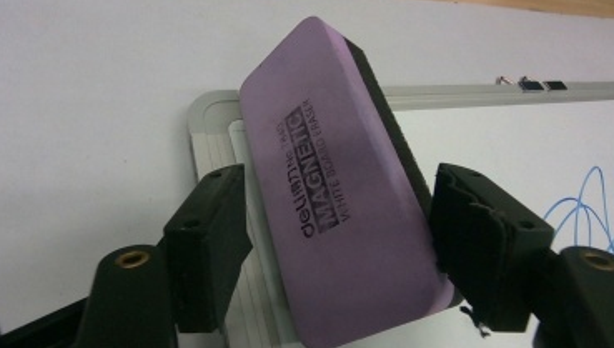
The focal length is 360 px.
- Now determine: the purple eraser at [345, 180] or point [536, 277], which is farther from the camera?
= purple eraser at [345, 180]
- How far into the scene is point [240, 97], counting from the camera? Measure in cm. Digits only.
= 17
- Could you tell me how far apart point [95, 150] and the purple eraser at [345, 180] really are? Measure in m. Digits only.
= 0.11
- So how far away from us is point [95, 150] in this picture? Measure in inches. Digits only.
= 6
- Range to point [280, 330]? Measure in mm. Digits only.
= 123
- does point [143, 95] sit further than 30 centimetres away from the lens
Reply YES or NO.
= NO
